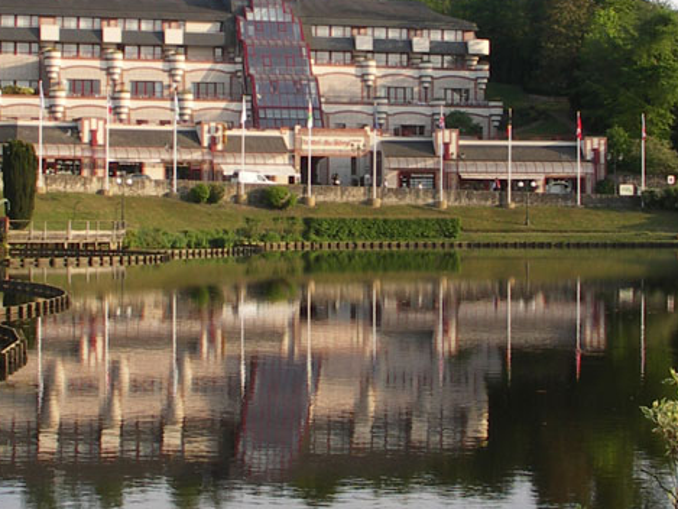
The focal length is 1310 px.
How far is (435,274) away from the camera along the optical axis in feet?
244

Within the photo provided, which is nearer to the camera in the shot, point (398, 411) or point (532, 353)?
point (398, 411)

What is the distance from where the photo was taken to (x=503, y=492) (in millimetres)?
25636

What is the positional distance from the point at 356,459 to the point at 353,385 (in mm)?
9551

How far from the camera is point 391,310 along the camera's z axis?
56382 millimetres

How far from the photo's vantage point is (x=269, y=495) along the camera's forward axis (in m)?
25.1

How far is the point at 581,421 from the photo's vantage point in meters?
32.6

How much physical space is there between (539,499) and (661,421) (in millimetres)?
11354

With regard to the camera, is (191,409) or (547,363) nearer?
(191,409)

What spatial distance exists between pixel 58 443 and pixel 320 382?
35.8 ft

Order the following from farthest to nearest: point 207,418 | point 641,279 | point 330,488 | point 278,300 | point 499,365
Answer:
point 641,279 > point 278,300 > point 499,365 > point 207,418 > point 330,488

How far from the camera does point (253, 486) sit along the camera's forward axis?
1009 inches

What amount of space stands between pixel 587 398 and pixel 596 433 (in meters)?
4.86

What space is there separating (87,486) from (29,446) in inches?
152

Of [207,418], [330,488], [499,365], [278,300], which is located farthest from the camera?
[278,300]

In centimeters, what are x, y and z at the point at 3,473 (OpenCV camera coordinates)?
(-667, 435, 2618)

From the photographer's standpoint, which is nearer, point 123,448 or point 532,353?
point 123,448

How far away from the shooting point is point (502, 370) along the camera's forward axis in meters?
40.8

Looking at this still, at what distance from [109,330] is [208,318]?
5063mm

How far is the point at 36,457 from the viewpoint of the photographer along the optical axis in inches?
1089

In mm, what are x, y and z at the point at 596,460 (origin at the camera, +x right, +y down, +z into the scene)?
(5477, 4379, 28266)

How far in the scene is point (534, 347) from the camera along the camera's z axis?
45678mm

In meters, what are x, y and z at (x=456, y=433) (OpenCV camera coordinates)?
(2.76, 4.20, 31.21)
